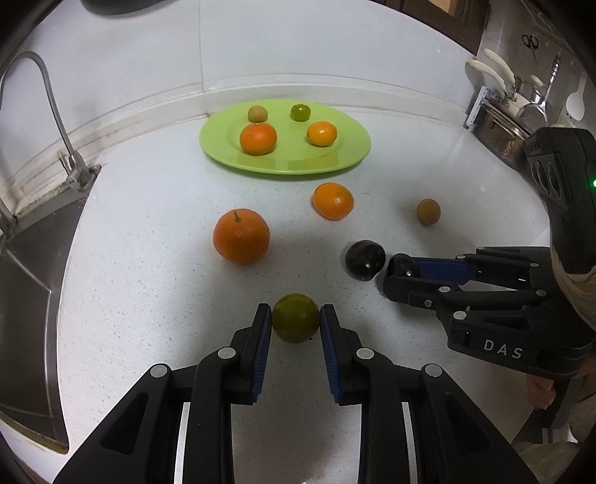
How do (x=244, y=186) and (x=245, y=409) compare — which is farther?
(x=244, y=186)

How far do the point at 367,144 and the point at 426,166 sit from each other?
107mm

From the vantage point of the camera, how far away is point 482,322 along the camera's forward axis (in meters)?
0.07

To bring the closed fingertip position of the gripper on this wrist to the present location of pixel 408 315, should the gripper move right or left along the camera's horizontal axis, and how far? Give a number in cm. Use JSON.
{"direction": "right", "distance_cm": 8.5}

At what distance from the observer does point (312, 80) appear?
32.7 cm

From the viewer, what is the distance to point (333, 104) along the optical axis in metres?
0.37

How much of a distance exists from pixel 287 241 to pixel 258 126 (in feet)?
0.45

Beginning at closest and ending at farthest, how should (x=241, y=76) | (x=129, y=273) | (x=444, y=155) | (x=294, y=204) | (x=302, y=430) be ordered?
1. (x=302, y=430)
2. (x=129, y=273)
3. (x=294, y=204)
4. (x=241, y=76)
5. (x=444, y=155)

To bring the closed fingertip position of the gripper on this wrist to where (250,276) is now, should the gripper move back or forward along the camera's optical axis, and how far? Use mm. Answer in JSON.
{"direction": "forward", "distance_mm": 30}

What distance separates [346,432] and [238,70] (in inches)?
18.10

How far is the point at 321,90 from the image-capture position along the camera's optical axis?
13.36 inches

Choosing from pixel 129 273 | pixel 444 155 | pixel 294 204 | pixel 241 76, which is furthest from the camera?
pixel 444 155

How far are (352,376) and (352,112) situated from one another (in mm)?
435

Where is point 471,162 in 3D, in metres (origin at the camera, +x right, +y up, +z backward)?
(0.350, 0.180, -0.331)

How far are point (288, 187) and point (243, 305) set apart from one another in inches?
4.85

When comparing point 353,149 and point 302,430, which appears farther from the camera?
point 353,149

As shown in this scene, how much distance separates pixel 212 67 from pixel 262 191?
260 mm

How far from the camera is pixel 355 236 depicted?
0.620 ft

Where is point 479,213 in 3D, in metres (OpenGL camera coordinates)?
(0.254, 0.054, -0.236)

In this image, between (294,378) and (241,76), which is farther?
(241,76)

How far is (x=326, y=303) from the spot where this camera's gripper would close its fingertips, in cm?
3.2

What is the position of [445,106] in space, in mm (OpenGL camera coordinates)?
(401, 392, -421)

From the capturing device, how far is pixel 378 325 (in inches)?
5.79

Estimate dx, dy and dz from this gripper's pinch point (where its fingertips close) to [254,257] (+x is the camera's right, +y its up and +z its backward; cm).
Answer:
(-2.8, 3.2, -2.3)

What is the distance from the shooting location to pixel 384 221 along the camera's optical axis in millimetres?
203

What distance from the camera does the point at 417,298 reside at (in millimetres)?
124

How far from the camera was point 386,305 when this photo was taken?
0.16 metres
